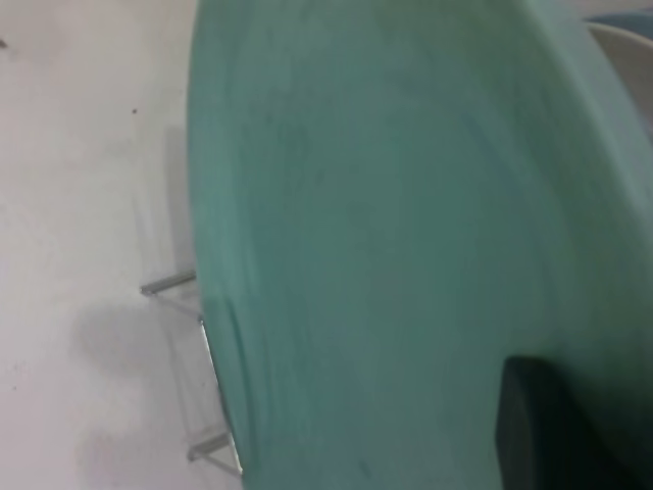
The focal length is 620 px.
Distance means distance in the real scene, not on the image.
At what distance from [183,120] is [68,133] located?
0.186 ft

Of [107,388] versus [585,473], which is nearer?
[585,473]

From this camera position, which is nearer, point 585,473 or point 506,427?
point 585,473

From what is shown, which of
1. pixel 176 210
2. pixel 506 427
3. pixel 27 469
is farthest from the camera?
pixel 176 210

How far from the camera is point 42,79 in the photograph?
1.004 ft

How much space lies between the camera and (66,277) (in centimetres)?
30.1

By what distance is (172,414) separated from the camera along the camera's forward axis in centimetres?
31.4

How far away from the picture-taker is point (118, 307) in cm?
30.9

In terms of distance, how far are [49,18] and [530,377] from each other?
0.969ft

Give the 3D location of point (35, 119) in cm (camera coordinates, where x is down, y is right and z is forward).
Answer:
(-6.3, -13.8, 30.3)

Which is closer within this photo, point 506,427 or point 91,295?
point 506,427

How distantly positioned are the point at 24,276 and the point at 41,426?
0.07 metres

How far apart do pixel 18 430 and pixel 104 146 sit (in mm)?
141

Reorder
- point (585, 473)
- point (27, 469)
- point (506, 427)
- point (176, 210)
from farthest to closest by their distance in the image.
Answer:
point (176, 210), point (27, 469), point (506, 427), point (585, 473)

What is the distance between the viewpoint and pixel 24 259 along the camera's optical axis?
0.967ft

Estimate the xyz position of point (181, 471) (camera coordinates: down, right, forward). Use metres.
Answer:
(0.111, -0.070, 0.313)

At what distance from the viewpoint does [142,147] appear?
0.32 meters

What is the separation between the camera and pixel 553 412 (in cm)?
10.2

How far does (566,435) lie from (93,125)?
0.28 meters

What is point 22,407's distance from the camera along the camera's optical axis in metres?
0.29

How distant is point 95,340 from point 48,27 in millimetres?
156

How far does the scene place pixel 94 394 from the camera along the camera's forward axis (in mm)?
301

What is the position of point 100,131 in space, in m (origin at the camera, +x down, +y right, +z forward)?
(-0.060, -0.111, 0.314)
